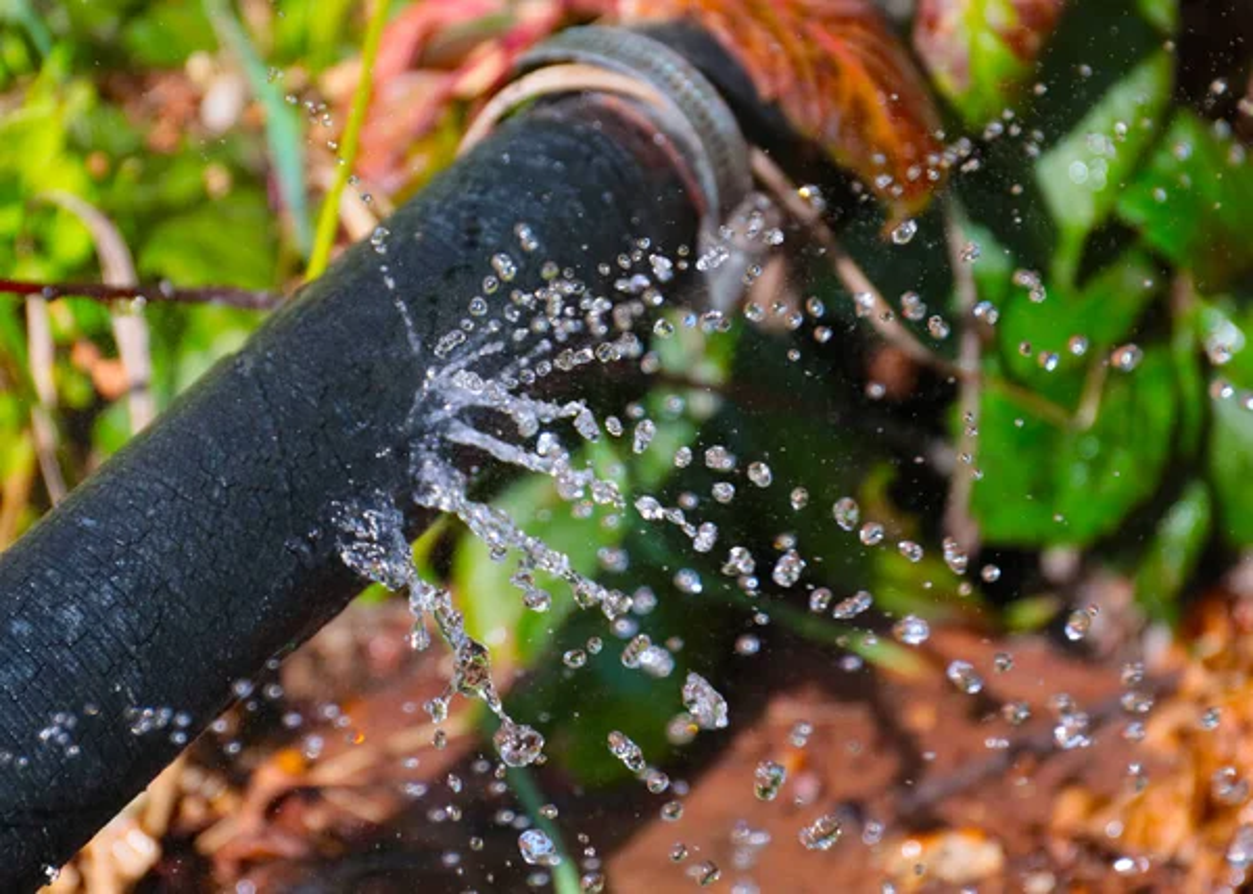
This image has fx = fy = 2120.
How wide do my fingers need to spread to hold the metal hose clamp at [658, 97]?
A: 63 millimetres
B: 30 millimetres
B

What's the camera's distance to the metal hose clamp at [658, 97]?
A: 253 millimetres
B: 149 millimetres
A

